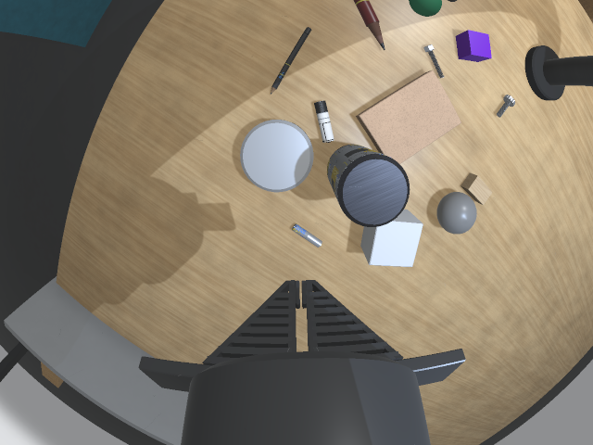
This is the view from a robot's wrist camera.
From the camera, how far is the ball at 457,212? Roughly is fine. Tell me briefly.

Roughly 31 centimetres.

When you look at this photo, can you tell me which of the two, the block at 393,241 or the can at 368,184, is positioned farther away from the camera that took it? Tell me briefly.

The block is further.

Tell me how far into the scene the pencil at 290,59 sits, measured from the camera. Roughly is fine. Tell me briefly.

The depth is 29 centimetres.

